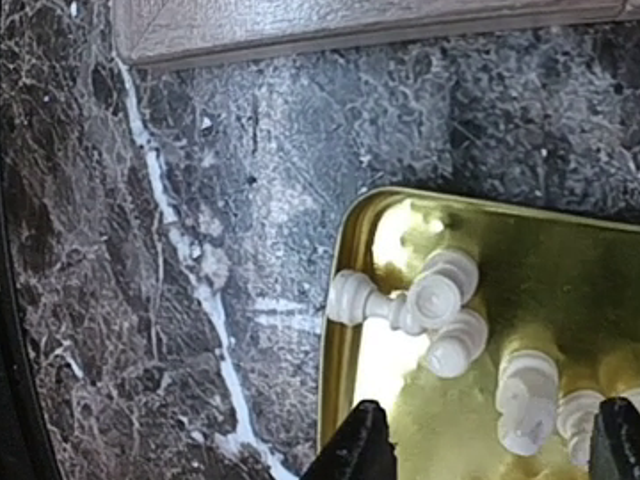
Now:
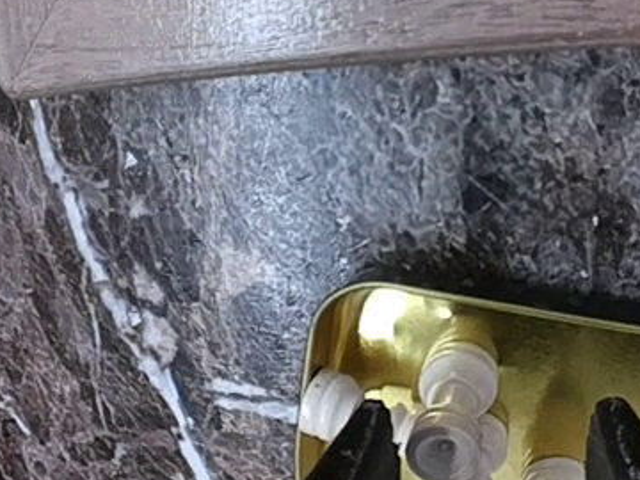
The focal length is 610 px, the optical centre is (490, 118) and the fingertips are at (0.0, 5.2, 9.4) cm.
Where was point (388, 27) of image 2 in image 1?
[400, 5]
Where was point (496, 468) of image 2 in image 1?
[478, 350]
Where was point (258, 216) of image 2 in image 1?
[303, 158]
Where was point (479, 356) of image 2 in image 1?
[464, 255]
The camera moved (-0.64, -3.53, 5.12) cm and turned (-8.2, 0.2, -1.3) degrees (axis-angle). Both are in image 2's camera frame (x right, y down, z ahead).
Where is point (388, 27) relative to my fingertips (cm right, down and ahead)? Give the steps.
In image 1: (400, 5)
Lens distortion: small
With the camera's turn undone = (400, 5) rotated by (8.2, -0.2, 1.3) degrees = (398, -91)
Parallax in y = -91 − 27 = -118 px
Pixels from centre = -91 − 118 = -209 px
Depth = (focal length × move down − pixels from centre × move ahead) / parallax = (610 × (-3.53) − (-209) × 5.12) / (-118) = (-2153.3 − (-1070.08)) / (-118) = -1083.22 / (-118) = 9.2 cm
Right of the camera = (x − centre x) × depth / focal length = (388 − 490) × 9.2 / 610 = -1.5 cm
Down from the camera = (y − centre y) × depth / focal length = (27 − 118) × 9.2 / 610 = -1.4 cm
From the fingertips = (right, down, depth) − fingertips = (-1.5, -1.4, 9.2) − (0.0, 5.2, 9.4) = (-1.5, -6.6, -0.2) cm
Would closing now pinch that exact spot? no
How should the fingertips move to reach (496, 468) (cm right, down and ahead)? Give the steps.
In image 1: (478, 350)
Lens distortion: too large to triangulate
Estimated depth ≈ 11.7 cm
Right of the camera ≈ 0.1 cm
Down from the camera ≈ 7.5 cm
From the fingertips = (right, down, depth) − fingertips = (0.1, 7.5, 11.7) − (0.0, 5.2, 9.4) = (0.1, 2.3, 2.3) cm
Would closing now pinch that exact spot? no
